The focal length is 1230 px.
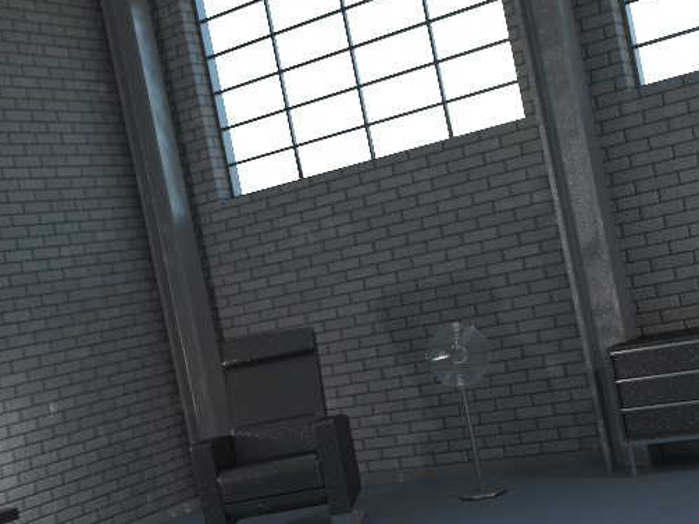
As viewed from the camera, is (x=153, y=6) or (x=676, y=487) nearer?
(x=676, y=487)

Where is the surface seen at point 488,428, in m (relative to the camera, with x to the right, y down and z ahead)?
(0.83, 1.00, 7.46)

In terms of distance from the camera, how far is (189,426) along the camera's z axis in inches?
323

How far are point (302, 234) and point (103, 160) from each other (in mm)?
1419

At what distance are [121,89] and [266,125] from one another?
100cm

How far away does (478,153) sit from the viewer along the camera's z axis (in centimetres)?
736

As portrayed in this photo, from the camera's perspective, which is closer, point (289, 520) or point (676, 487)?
point (676, 487)

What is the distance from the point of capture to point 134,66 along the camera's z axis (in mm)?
8287

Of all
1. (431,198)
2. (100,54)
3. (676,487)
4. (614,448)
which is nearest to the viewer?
(676,487)

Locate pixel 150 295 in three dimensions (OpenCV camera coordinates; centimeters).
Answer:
(-134, 22, 826)

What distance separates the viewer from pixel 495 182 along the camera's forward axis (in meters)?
7.32

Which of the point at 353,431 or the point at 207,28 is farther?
the point at 207,28

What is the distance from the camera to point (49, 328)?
24.2 ft

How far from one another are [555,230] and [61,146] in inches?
122

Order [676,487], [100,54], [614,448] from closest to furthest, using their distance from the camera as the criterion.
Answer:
[676,487], [614,448], [100,54]

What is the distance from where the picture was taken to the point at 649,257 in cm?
692

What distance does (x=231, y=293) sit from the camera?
8.30 m

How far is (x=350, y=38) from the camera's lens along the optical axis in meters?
7.94

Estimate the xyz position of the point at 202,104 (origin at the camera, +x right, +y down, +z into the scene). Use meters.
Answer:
(-1.00, -1.06, 8.33)

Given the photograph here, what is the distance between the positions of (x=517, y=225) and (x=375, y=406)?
4.87 ft

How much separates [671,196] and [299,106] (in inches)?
99.4

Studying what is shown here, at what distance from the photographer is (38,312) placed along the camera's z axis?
7318 millimetres

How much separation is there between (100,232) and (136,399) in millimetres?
1115
